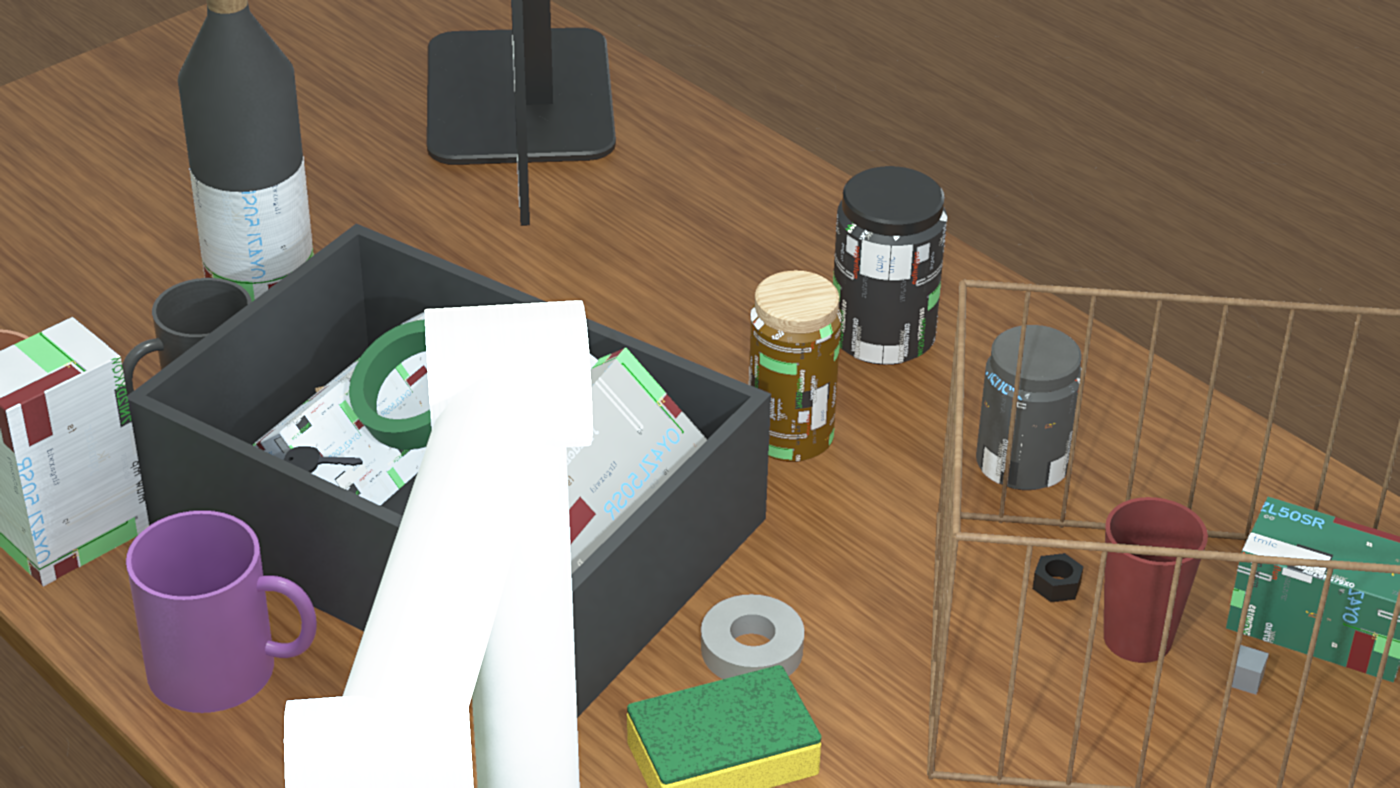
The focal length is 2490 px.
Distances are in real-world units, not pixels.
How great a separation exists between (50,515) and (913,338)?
26.86 inches

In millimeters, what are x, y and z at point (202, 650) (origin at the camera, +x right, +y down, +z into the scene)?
(-332, 171, 1659)

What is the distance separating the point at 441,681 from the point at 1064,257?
7.724 ft

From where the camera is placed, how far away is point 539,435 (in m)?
1.229

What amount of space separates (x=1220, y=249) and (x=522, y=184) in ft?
5.355

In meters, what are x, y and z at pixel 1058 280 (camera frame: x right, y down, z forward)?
(0.480, -0.152, 3.329)

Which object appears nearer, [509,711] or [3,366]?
[509,711]

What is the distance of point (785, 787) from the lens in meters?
1.650

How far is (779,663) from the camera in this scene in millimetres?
1714

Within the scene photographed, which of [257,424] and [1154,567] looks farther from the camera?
[257,424]

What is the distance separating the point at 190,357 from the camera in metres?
1.805

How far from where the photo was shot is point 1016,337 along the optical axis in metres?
1.852

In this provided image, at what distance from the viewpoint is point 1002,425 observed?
184.9 centimetres

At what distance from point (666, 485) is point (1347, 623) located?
0.481 m

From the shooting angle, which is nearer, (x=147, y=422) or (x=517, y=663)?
(x=517, y=663)

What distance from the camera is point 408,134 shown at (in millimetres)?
2257

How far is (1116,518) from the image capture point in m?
1.718

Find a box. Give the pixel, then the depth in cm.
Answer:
[66, 453], 174.3 cm
